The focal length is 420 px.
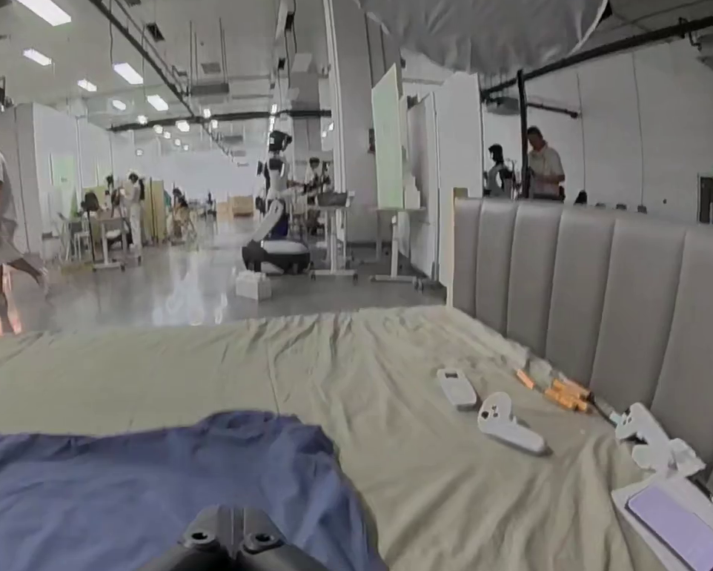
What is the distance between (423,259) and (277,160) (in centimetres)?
178.0

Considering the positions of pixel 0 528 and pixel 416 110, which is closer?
pixel 0 528

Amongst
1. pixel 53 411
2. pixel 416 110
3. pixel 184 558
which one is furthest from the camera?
pixel 416 110

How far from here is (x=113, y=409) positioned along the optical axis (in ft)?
2.065

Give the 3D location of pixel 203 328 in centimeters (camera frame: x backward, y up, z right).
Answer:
(-110.9, -11.7, -42.3)

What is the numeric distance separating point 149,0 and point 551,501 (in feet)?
28.766

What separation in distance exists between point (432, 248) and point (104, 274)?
3920 mm

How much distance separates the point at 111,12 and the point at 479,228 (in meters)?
6.388

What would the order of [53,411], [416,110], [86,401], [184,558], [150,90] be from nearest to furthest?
[184,558] < [53,411] < [86,401] < [416,110] < [150,90]

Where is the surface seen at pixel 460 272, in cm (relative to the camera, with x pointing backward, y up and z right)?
(-128.3, 4.3, 32.0)

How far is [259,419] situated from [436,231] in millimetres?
3444

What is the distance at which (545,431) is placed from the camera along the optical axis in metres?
0.639

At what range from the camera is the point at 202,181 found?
22.807 feet

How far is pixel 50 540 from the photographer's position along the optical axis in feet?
1.043

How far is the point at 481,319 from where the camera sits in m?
1.177

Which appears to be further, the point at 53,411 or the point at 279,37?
the point at 279,37

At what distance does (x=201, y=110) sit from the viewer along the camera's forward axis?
7142 mm

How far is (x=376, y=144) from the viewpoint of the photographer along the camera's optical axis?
4796 mm

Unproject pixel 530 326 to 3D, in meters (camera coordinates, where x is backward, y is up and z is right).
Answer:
(-0.966, -0.086, 0.418)

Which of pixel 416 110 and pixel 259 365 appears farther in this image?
pixel 416 110

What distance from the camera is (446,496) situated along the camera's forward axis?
0.489 meters

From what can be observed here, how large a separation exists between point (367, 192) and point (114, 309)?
3.925 m

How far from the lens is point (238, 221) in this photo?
6.918 m
